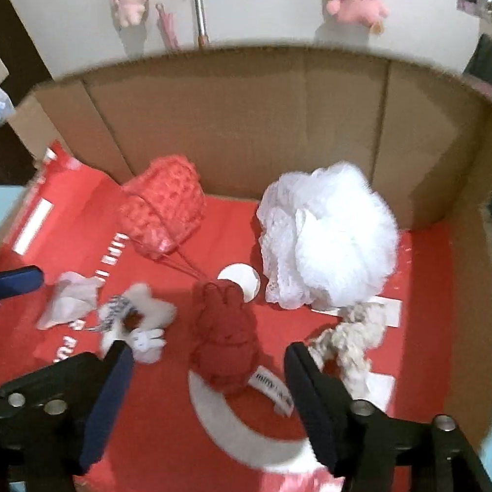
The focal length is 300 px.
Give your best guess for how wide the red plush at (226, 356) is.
37 millimetres.

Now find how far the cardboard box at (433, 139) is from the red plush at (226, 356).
180 millimetres.

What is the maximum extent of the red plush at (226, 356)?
70 millimetres.

